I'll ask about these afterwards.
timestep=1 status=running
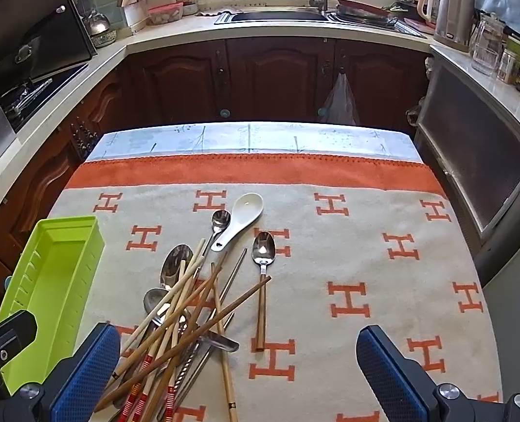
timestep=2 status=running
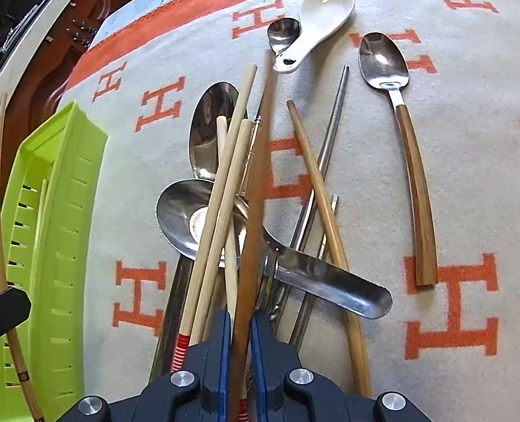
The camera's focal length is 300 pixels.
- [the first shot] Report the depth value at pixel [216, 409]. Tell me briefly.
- Estimated at 241 mm.
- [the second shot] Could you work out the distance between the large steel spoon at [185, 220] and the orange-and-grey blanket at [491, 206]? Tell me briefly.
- Around 156 mm, point to point.
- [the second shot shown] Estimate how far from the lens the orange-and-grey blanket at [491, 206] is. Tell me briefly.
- The depth is 110 mm.
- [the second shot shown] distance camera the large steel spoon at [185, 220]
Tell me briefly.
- About 154 mm.
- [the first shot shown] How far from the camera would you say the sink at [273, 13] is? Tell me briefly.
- Roughly 1070 mm from the viewpoint.
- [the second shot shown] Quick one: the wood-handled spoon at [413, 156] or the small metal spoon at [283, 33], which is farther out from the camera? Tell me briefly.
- The small metal spoon sits farther back.
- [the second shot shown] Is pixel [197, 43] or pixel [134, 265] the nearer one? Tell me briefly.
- Pixel [134, 265] is the nearer one.
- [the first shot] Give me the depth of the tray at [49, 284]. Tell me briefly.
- Approximately 339 mm.
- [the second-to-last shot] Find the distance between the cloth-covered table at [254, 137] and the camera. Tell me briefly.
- About 552 mm from the camera.
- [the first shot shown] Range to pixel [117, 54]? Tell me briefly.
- It's 811 mm away.
